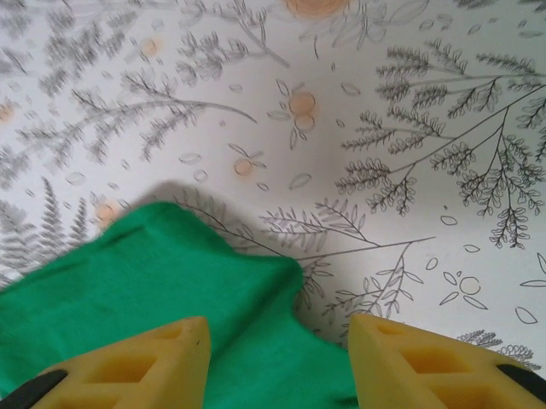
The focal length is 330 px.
Input: Find: distance between gripper tips and the dark green t-shirt near (171, 281).
Output: About 8.2 cm
